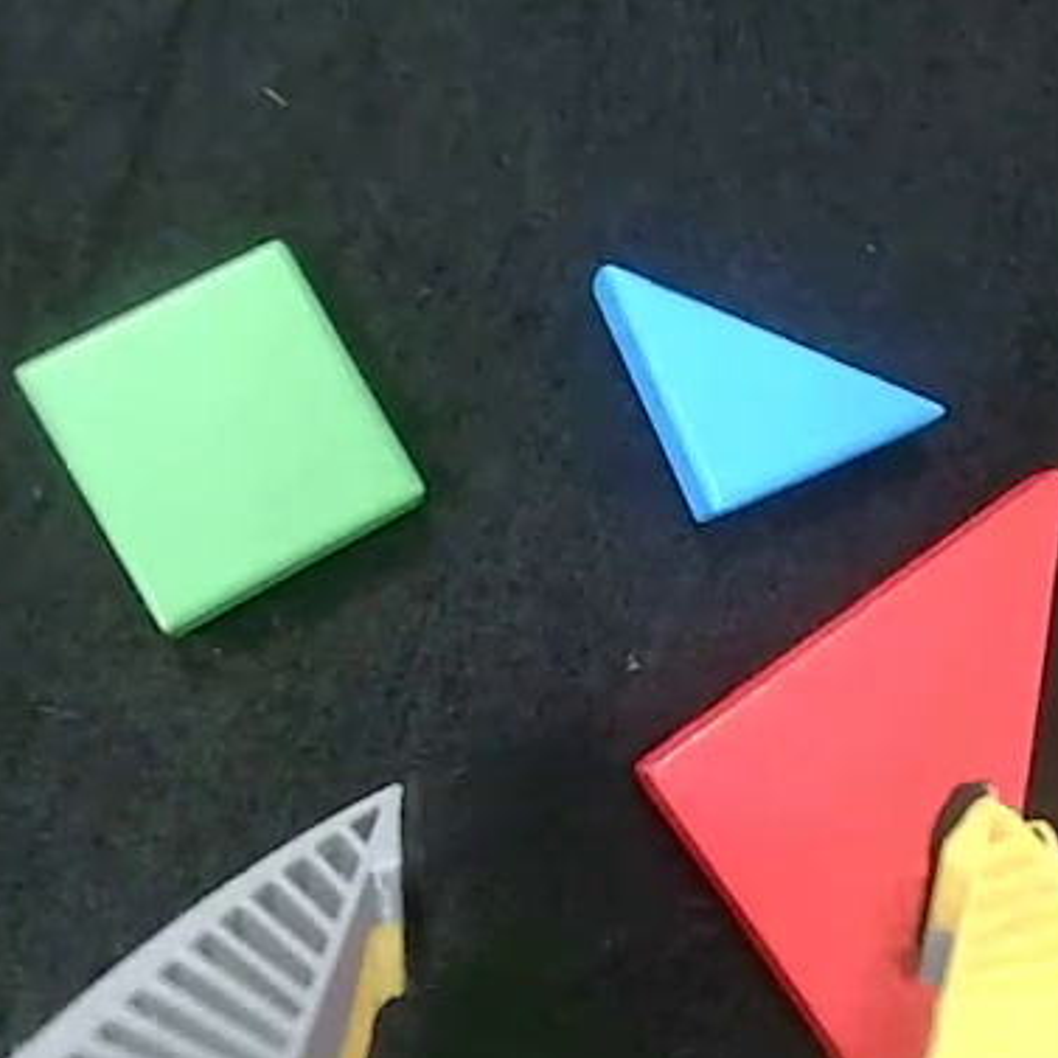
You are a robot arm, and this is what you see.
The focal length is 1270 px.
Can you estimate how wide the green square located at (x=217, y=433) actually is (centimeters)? roughly 3.4 cm
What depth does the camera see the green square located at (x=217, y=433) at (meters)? roughly 0.148 m
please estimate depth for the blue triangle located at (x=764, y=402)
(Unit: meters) roughly 0.159 m
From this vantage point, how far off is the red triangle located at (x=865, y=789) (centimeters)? roughly 15.5 cm
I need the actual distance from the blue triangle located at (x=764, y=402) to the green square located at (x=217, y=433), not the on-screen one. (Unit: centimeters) roughly 6.7 cm
